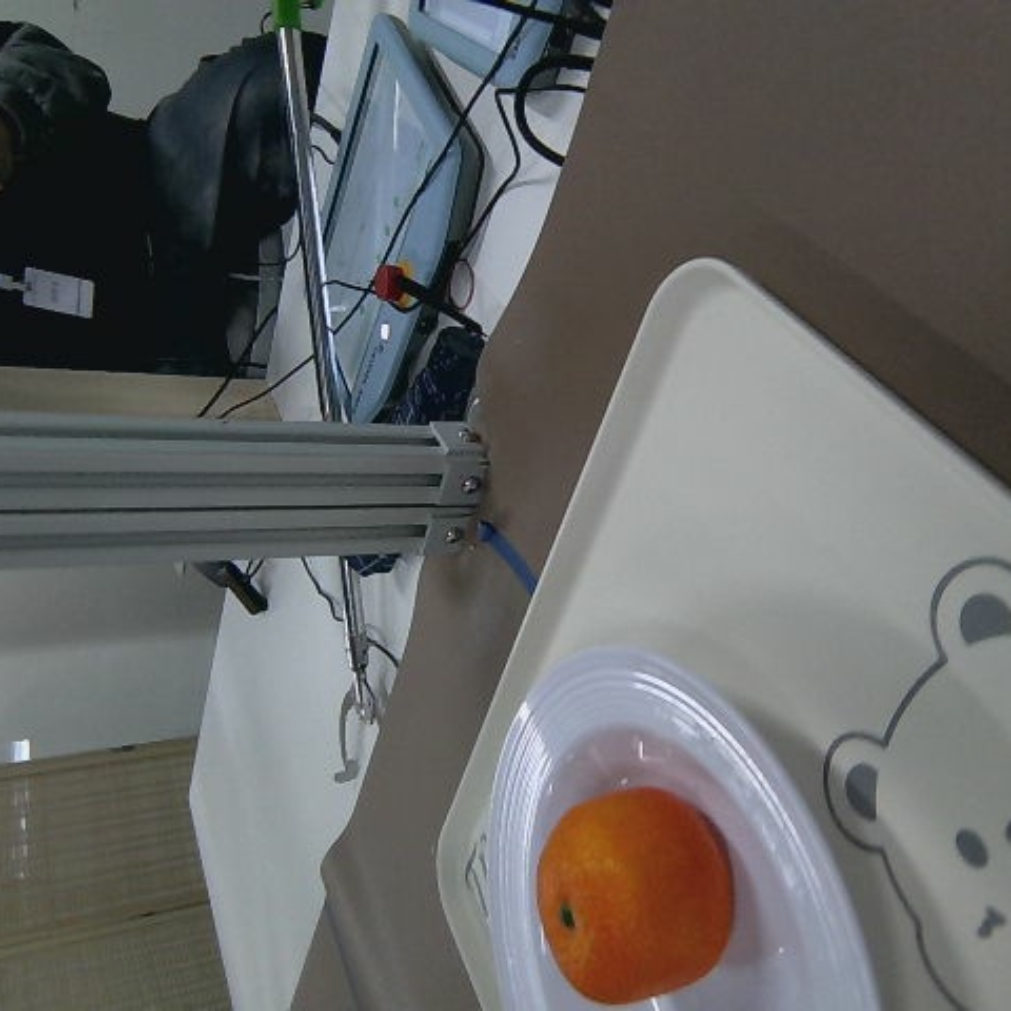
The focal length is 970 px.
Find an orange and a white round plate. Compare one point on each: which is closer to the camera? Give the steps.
Orange: at (632, 864), depth ≈ 32.4 cm
White round plate: at (616, 717), depth ≈ 37.1 cm
Compare the depths: 32.4 < 37.1
Answer: orange
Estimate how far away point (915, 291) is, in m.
0.285
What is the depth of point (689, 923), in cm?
32.3
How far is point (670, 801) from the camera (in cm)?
35.1
